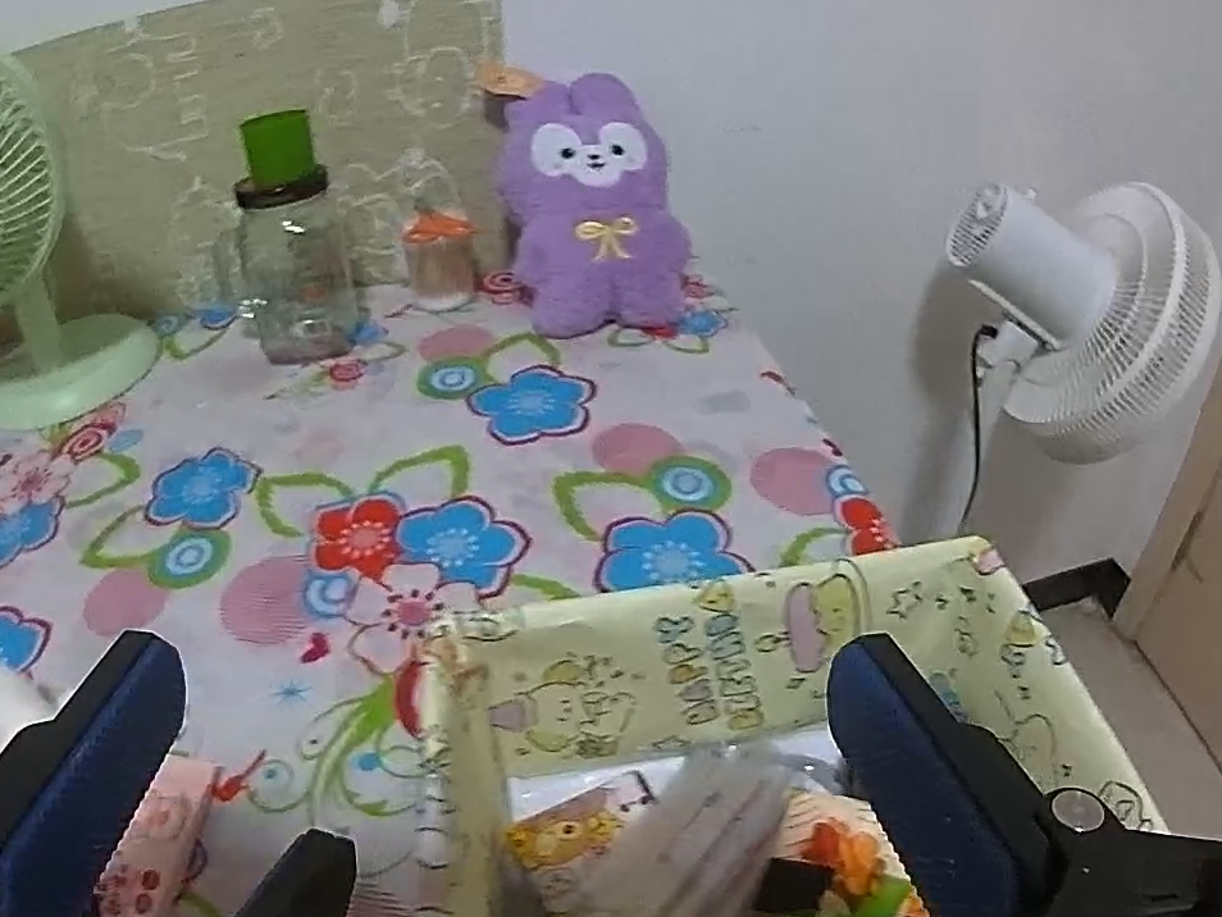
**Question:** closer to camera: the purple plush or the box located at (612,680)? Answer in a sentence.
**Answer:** The box is nearer the lens.

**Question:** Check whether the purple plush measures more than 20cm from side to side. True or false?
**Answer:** false

